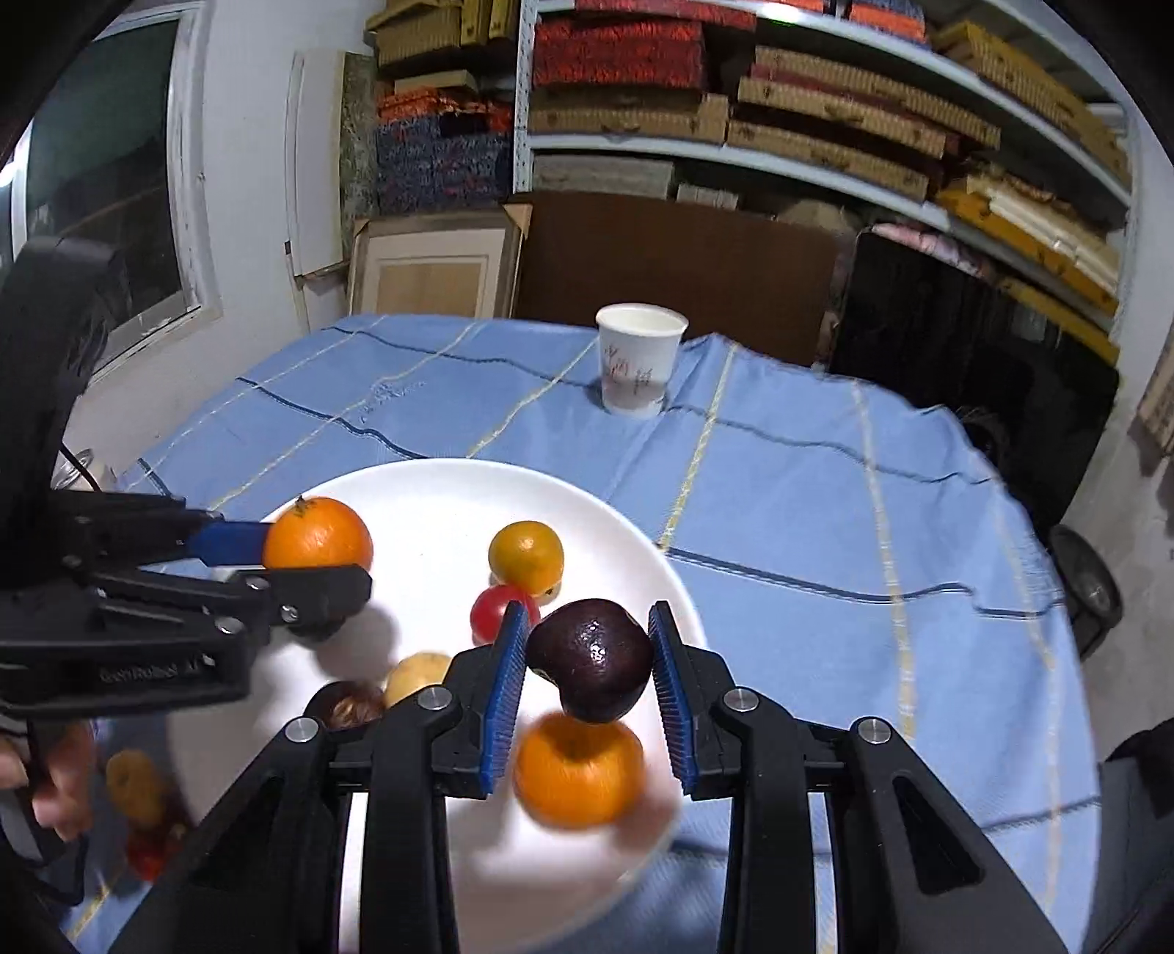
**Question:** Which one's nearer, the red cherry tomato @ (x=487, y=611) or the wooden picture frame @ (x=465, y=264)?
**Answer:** red cherry tomato

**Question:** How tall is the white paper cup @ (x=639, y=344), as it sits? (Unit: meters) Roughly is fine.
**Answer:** 0.08

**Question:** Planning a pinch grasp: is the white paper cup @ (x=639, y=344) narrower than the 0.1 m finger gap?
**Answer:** Yes.

